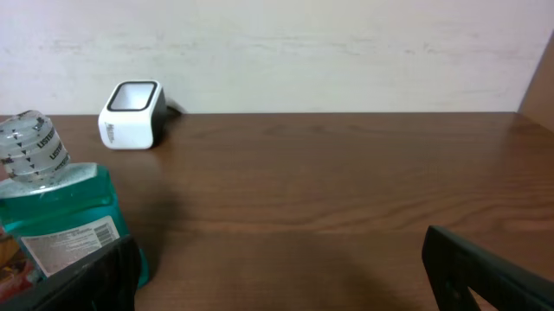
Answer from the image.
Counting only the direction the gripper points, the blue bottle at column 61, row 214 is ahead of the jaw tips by 8.8 centimetres.
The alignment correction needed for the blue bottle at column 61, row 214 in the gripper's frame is 15.1 centimetres left and 4.9 centimetres down.
